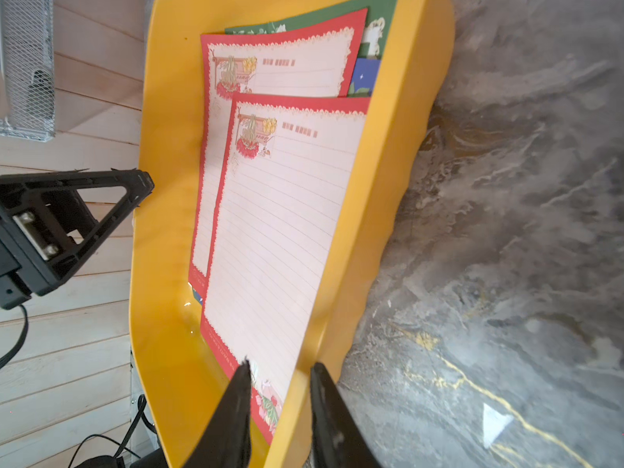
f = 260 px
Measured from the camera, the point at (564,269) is 11.0 cm away.
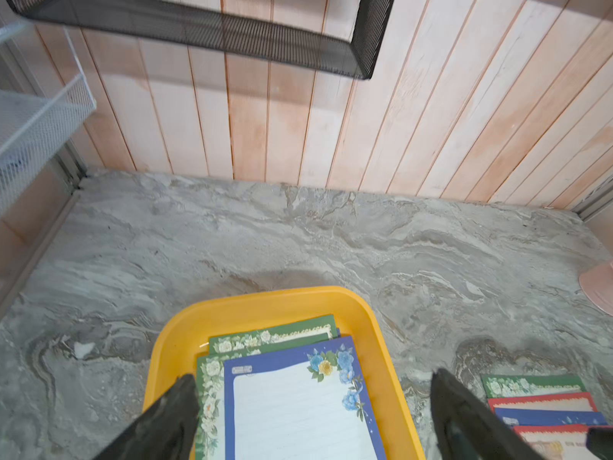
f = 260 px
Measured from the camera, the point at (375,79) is 41.6 cm away.
